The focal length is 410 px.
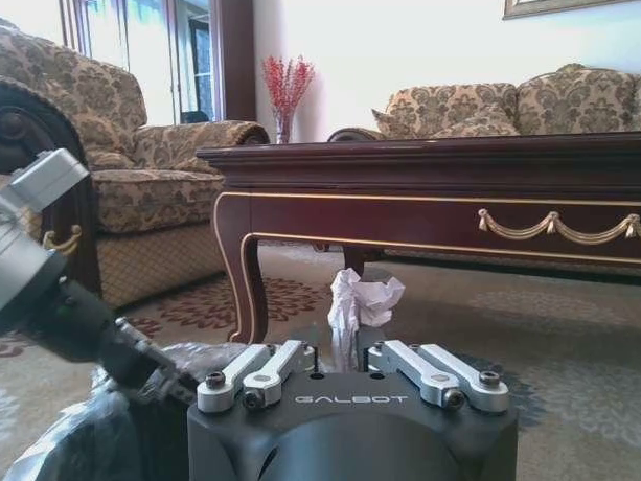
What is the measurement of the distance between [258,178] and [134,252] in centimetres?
61.1

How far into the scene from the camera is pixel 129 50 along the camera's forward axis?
3.27 metres

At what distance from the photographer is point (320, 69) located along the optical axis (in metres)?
3.04

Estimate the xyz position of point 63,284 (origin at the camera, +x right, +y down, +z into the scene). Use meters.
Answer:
(-0.179, 0.031, 0.281)

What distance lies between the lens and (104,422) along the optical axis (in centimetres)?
27.8

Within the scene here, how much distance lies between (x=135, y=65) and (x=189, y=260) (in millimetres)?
2552

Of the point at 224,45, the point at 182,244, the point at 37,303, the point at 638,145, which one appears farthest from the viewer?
the point at 224,45

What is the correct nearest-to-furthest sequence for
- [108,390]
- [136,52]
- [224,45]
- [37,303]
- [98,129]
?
[37,303] → [108,390] → [98,129] → [224,45] → [136,52]

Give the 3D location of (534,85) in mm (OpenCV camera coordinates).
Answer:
(1183, -858, 2259)

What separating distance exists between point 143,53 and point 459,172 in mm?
3341

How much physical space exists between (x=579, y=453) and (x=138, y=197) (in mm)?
1220

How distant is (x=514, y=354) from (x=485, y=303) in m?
0.42

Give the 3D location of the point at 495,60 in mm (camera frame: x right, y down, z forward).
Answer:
(1085, -1122, 2544)

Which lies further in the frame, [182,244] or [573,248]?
[182,244]

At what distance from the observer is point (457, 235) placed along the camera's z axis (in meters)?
0.77

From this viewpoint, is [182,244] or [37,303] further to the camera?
[182,244]

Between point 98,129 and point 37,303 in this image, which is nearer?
point 37,303

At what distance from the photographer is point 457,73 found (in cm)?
264.7

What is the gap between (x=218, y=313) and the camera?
4.394ft

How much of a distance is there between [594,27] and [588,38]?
0.06 meters

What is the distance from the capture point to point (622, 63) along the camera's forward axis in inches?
89.79

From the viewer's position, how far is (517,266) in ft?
5.90

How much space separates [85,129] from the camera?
1.59 metres
